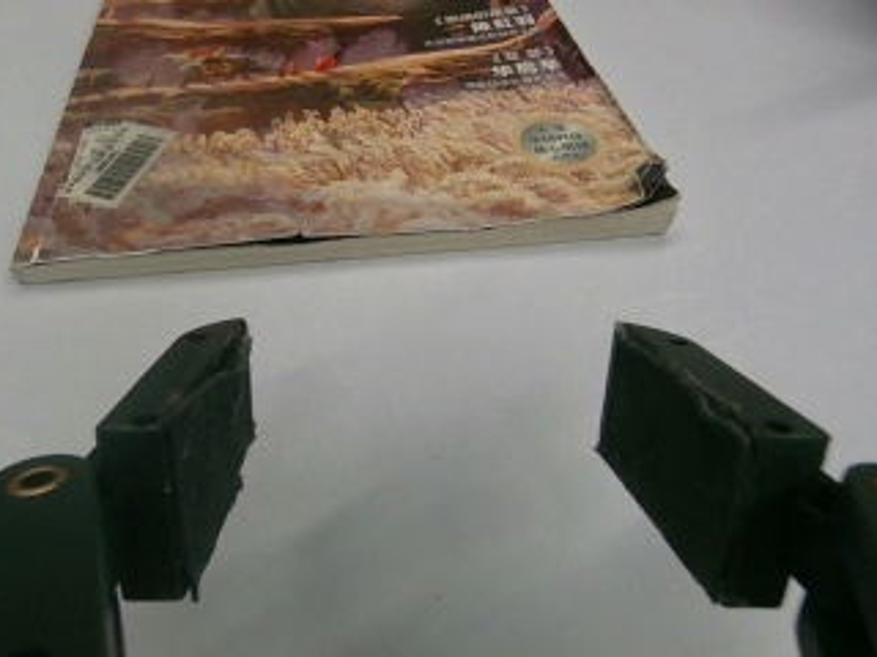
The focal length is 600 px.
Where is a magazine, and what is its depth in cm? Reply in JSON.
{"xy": [338, 151], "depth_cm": 19.1}
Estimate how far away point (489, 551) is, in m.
0.120
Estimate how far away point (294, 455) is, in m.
0.132
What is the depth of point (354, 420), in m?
0.138
